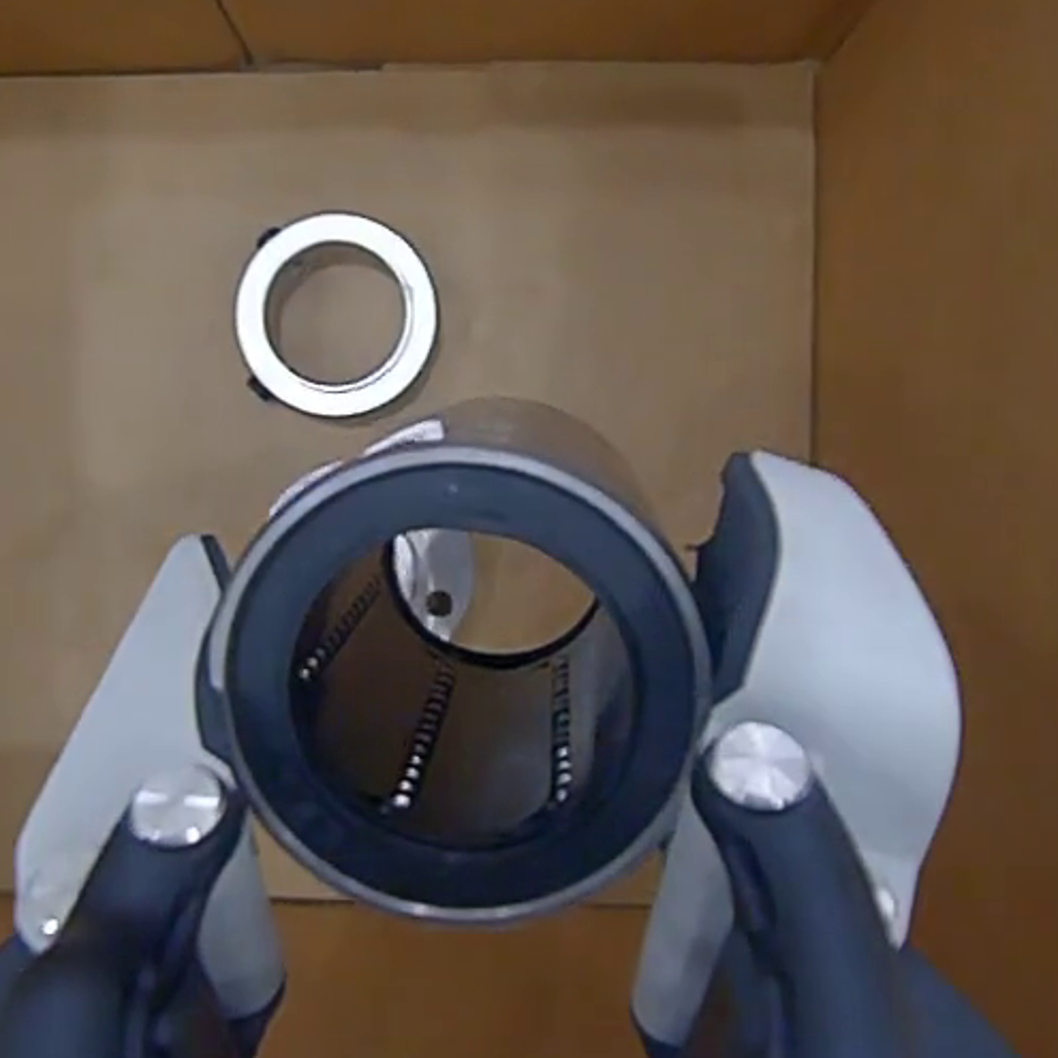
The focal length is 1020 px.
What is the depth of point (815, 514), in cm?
10.7
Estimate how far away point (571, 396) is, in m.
0.26
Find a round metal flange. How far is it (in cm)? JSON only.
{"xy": [330, 400], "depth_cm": 25.5}
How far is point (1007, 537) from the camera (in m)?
0.16
